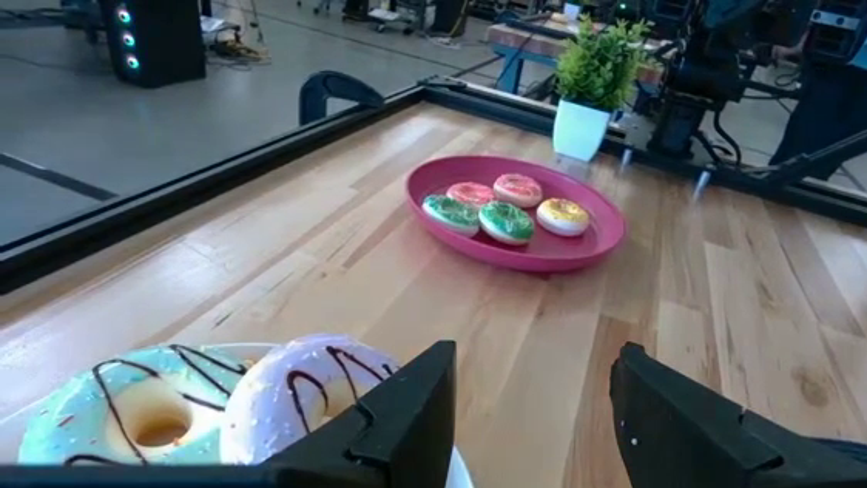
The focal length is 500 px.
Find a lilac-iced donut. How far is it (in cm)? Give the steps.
Position in the image: (320, 371)
Endpoints: (221, 437), (363, 344)
Apparent span = √((363 - 221)² + (437 - 344)²) = 170 px
Real span ≈ 4.8 cm
Depth = focal length · real span / apparent span = 500 · 4.8 / 170 = 14.1 cm
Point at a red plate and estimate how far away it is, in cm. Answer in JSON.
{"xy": [443, 175], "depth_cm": 49.6}
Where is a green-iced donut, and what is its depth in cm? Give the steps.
Position in the image: (505, 221)
Endpoints: (480, 210), (531, 235)
Apparent span = √((531 - 480)² + (235 - 210)²) = 57 px
Real span ≈ 4.8 cm
Depth = focal length · real span / apparent span = 500 · 4.8 / 57 = 42.1 cm
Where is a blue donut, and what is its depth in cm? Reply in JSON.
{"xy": [134, 414], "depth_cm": 16.0}
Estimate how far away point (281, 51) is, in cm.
453.0
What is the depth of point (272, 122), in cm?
306.1
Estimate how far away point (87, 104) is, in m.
2.771
